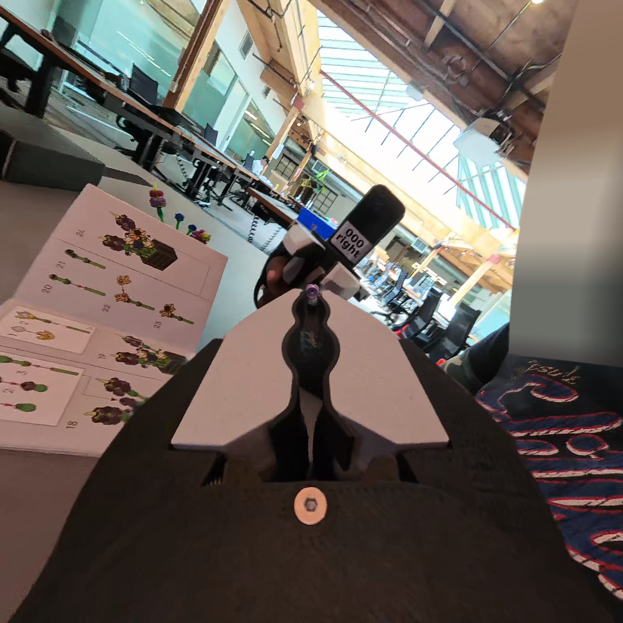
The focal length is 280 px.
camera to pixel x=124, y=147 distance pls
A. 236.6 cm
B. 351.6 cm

B.

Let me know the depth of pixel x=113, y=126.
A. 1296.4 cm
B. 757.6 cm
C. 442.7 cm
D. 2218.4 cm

C.

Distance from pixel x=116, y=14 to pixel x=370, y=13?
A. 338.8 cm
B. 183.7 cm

A.

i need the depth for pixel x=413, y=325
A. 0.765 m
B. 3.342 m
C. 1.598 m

B.

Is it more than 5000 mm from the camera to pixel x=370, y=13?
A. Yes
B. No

B.

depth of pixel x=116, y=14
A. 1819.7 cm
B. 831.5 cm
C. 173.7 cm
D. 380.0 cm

D.

